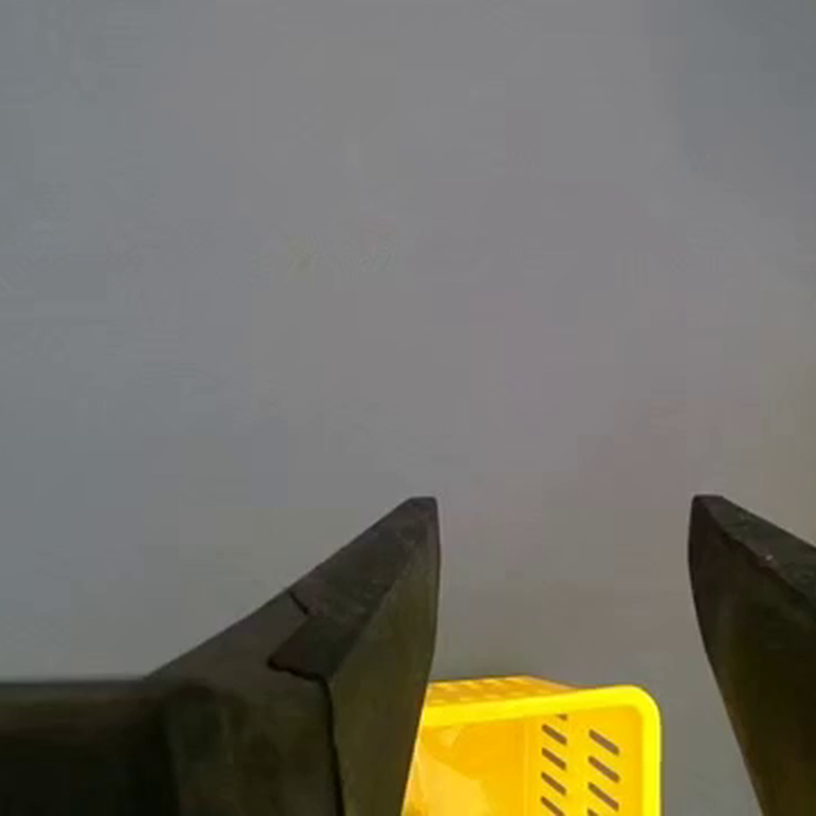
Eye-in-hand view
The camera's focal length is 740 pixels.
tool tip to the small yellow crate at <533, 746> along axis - 3.0 inches
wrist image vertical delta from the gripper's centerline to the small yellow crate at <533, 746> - Down 4.7 inches
